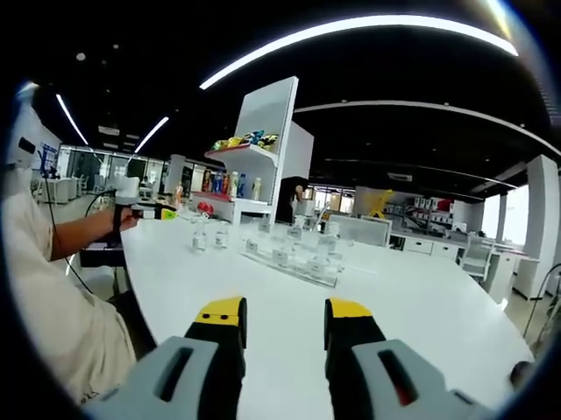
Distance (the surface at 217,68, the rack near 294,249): 298.4 cm
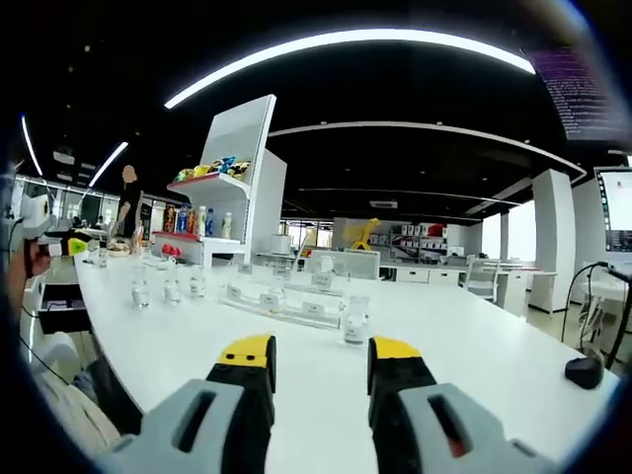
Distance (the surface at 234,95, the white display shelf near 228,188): 206.9 cm
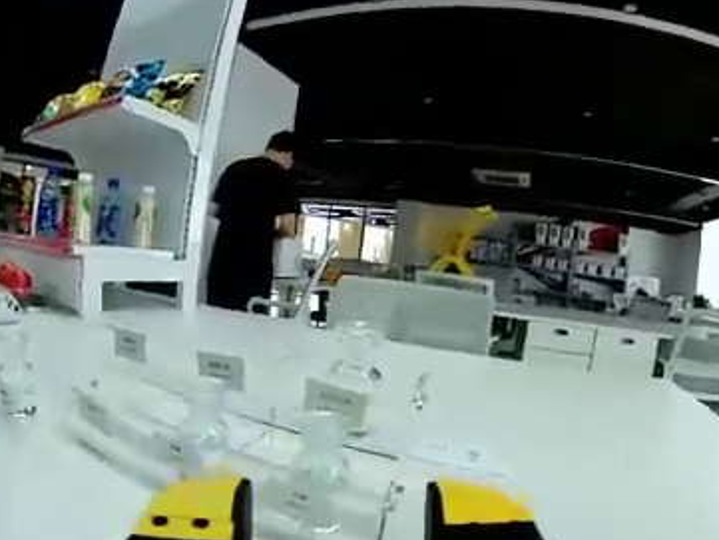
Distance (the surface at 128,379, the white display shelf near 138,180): 100.0 cm
